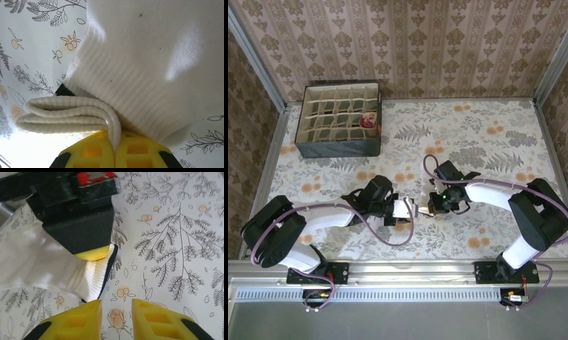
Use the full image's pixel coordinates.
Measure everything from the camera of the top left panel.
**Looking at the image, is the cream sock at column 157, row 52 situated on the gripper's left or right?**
right

